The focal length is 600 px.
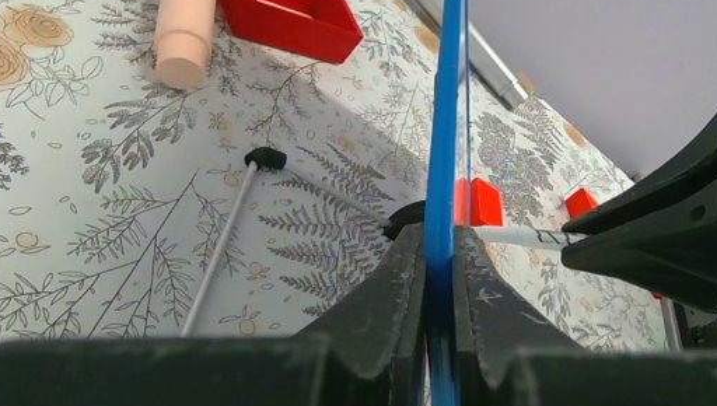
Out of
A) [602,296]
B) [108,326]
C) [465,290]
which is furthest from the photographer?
[602,296]

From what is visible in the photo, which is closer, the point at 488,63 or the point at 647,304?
the point at 647,304

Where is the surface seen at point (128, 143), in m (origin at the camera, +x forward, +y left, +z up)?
(0.318, 0.113, 0.030)

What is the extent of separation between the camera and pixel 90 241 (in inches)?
10.85

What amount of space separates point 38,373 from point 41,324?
0.234m

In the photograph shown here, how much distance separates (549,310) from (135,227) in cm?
30.6

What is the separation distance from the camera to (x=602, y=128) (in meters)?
0.774

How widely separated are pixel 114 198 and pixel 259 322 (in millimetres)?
88

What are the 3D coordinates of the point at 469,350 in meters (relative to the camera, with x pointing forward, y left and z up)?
(0.073, -0.014, -0.018)

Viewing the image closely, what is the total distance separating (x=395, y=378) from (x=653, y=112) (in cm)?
79.8

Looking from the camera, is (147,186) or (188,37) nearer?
(147,186)

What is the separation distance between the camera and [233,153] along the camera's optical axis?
35.8 cm

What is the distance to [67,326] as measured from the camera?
0.819 ft

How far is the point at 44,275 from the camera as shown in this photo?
0.256 meters

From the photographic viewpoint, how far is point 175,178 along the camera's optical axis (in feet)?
1.059

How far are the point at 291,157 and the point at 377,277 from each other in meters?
0.286

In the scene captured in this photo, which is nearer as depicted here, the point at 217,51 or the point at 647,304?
the point at 217,51

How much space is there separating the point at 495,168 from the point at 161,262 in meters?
0.339

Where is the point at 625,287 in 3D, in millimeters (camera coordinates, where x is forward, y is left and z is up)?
(557, -258, -83)

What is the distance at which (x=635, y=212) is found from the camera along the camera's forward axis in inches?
11.06

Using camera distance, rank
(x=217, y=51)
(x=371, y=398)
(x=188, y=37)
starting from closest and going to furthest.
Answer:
(x=371, y=398) < (x=188, y=37) < (x=217, y=51)

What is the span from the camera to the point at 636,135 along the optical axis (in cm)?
76.9

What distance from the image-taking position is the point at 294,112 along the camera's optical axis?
1.366 feet
